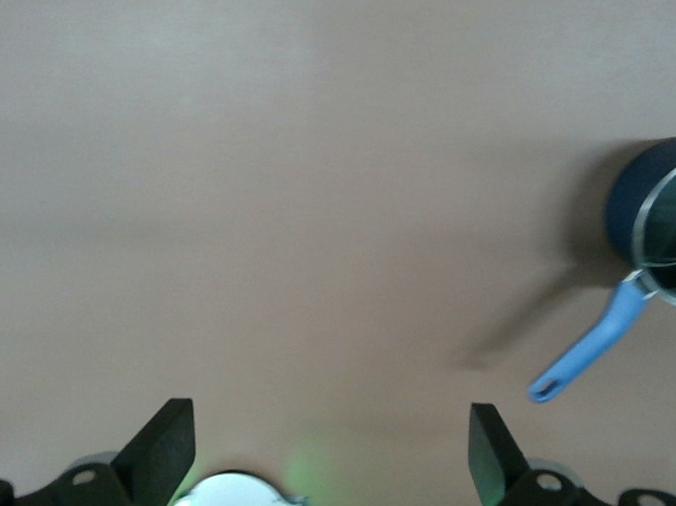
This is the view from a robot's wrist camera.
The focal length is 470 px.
I'd like to know the distance between pixel (527,34) and pixel (464,234). Measure in cm. 22.4
Depth to pixel (93,116), please. Measure in cm. 54.4
What is the distance between pixel (138,82) and pixel (93,116), measured point to point (cm)? 6.8
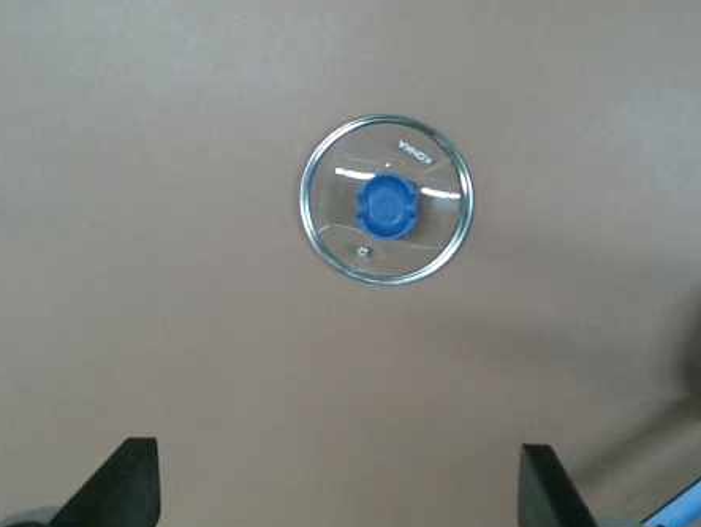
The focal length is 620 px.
I'd like to know the distance between pixel (402,508) and pixel (234,45). Measure in cm. 52.5
Depth to pixel (529,296), please. Measure in cm. 63.4
What is the distance between pixel (529,296) and pixel (402,342), measured point to point (cm)? 14.1
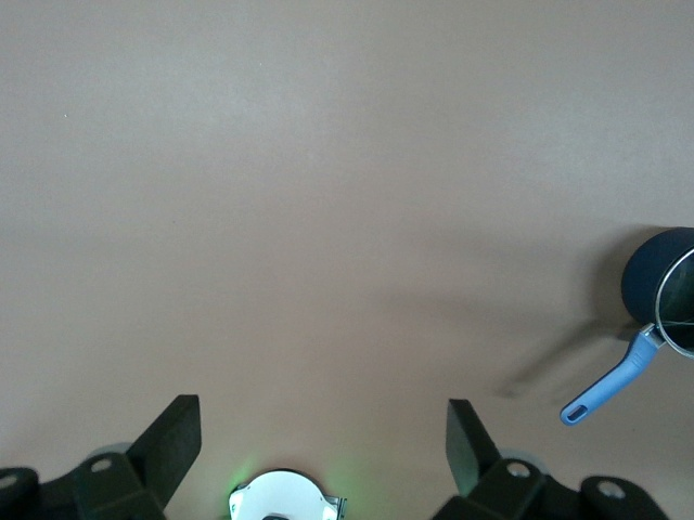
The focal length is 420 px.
I'd like to know the distance between the pot @ (662,284) and pixel (210,237). Measure in cm. 61.4
Depth to pixel (92,218), please. Measure in cm. 62.1
What is the distance between pixel (229,316) and pixel (431,225), measured point to point (cm)? 33.7
